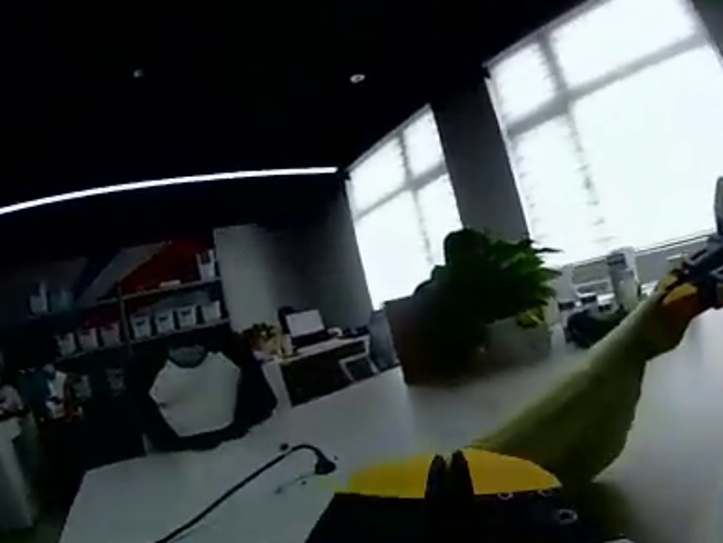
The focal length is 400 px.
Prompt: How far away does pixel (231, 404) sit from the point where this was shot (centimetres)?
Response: Its depth is about 115.2 cm.

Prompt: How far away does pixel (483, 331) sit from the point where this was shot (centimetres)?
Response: Its depth is about 106.8 cm.

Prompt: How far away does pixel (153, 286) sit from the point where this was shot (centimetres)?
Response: Its depth is about 479.8 cm.

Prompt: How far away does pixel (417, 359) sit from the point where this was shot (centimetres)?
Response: Its depth is about 114.8 cm.

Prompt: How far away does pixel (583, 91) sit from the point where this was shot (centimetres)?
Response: Its depth is about 217.4 cm.

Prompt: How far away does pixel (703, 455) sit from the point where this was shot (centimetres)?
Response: Its depth is about 26.9 cm.

